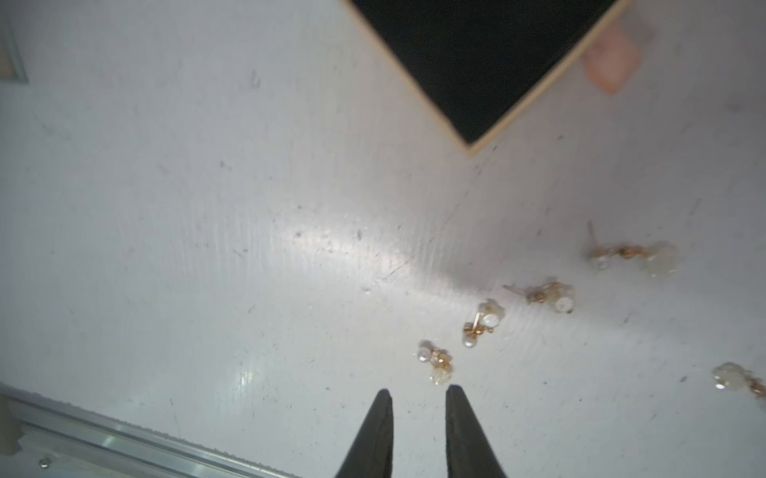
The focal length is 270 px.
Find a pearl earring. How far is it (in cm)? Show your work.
Pixel: (488, 317)
Edges: (465, 346), (497, 303)
Apparent size = √((497 - 465)² + (346 - 303)²) = 54 px
True size ≈ 2.7 cm
Depth = focal length × true size / apparent size = 270 × 2.7 / 54 = 13.5 cm
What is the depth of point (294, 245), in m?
0.129
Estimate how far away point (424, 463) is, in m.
0.171
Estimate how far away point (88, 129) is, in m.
0.123
